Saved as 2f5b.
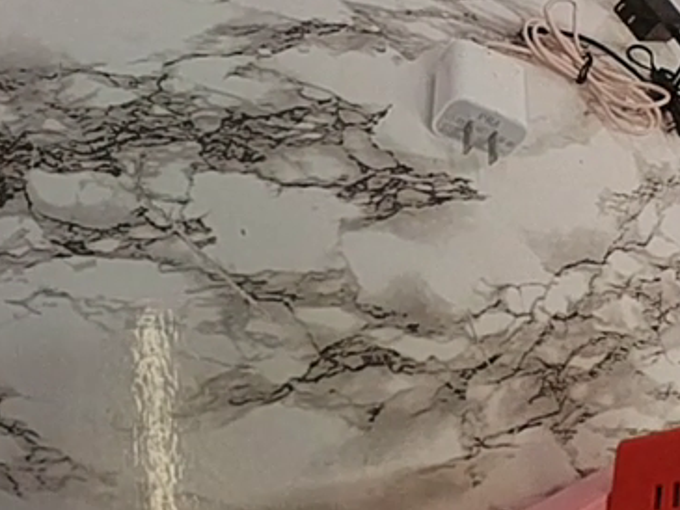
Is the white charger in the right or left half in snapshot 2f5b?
right
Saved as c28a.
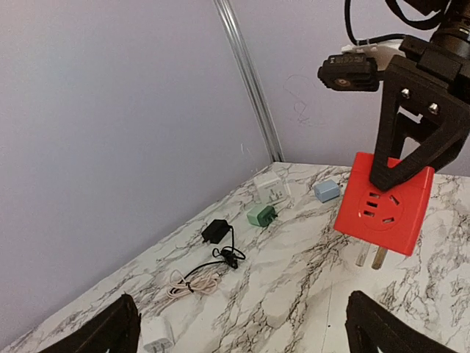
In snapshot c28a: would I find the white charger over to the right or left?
left
